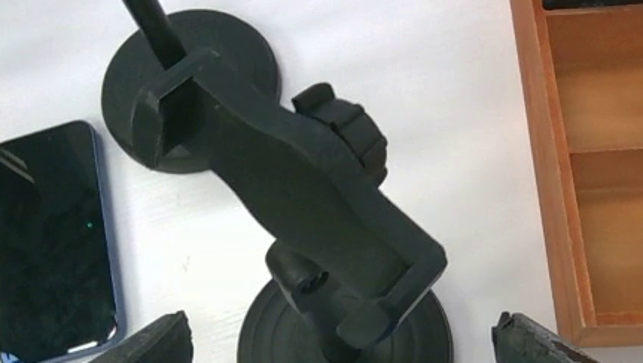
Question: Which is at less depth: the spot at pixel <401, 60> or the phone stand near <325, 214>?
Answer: the phone stand near <325, 214>

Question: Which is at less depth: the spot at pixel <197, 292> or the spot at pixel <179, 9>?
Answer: the spot at pixel <197, 292>

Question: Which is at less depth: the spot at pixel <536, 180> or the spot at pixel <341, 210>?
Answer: the spot at pixel <341, 210>

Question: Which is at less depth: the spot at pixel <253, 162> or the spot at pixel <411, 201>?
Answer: the spot at pixel <253, 162>

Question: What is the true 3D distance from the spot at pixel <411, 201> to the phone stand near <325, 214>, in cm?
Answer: 22.6cm

